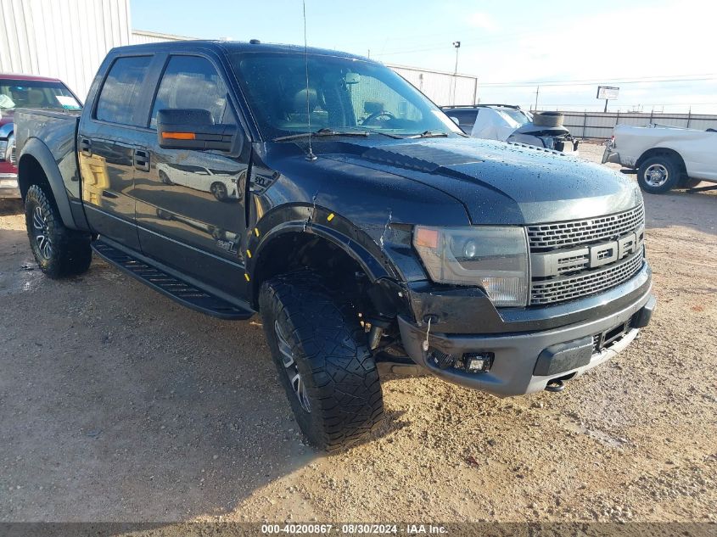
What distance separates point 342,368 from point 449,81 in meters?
35.4

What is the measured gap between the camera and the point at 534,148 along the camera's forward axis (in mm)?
3336

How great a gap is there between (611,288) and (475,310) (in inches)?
32.2

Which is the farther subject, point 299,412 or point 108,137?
point 108,137

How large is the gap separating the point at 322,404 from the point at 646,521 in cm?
149

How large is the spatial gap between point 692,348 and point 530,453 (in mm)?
1978

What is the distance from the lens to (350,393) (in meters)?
2.45

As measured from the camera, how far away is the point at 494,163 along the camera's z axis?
264 cm

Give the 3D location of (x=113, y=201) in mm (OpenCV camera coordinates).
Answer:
(-1889, -516, 4211)

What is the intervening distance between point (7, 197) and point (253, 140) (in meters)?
6.29

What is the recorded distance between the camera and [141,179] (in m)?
3.81

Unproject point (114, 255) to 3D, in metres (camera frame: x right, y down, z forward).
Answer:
(-1.99, -0.10, 4.45)

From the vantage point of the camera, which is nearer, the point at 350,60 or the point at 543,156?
the point at 543,156

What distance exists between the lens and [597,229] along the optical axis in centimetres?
245

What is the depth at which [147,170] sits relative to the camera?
3725 millimetres

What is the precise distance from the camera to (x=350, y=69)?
3777 mm

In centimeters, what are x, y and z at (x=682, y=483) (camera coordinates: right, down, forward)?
(154, 102, 260)

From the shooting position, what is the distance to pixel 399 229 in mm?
2250

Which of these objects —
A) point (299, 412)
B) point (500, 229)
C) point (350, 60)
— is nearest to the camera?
point (500, 229)

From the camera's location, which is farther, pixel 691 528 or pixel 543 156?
pixel 543 156

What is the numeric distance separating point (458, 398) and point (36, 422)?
2415 mm

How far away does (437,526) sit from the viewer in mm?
2346

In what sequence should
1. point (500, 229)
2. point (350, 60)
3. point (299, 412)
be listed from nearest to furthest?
1. point (500, 229)
2. point (299, 412)
3. point (350, 60)
